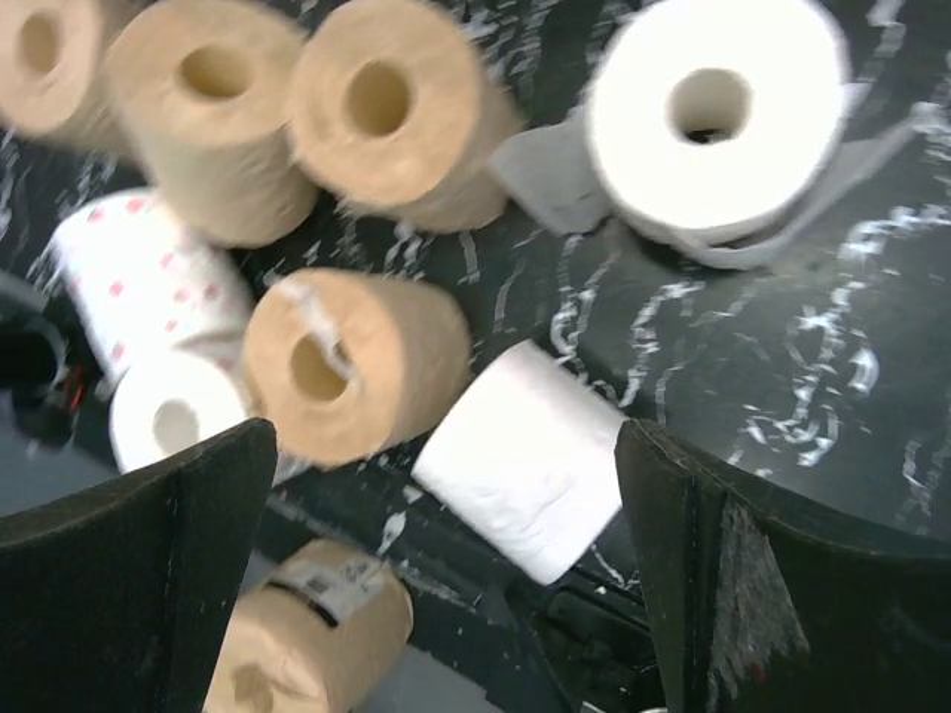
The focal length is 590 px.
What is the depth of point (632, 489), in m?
0.132
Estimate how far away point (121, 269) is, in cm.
38.8
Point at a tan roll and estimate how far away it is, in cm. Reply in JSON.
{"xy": [410, 100], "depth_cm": 32.7}
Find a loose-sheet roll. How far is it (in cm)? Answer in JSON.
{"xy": [354, 357], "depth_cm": 32.3}
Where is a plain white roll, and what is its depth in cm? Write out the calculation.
Pixel: (754, 70)
Edge pixels: (587, 122), (844, 122)
Size in pixels = 844 − 587 = 257 px
Real size ≈ 11.0 cm
Depth = focal length × real size ÷ size in pixels = 590 × 11.0 ÷ 257 = 25.3 cm
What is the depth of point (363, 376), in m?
0.323
